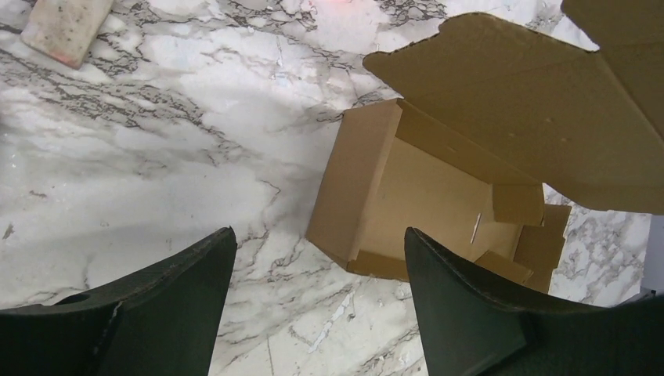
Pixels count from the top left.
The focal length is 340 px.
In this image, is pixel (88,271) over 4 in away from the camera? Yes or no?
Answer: Yes.
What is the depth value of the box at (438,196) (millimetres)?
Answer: 289
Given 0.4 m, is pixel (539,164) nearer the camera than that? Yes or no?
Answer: Yes.
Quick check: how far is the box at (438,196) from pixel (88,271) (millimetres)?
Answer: 246
